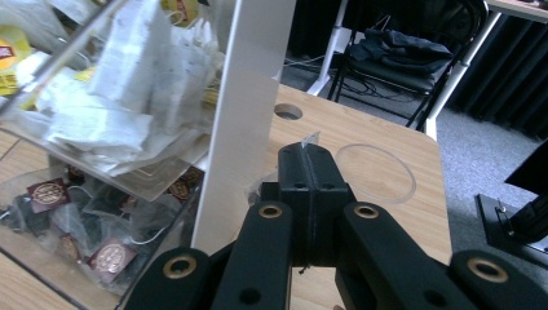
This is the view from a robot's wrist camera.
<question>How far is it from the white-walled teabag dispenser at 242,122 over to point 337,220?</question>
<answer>112 mm</answer>
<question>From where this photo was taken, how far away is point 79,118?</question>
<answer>112 mm</answer>
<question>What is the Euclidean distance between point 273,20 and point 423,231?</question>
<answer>286 mm</answer>
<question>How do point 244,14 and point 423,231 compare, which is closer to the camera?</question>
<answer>Point 244,14</answer>
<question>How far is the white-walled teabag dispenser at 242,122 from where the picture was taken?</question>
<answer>177 mm</answer>
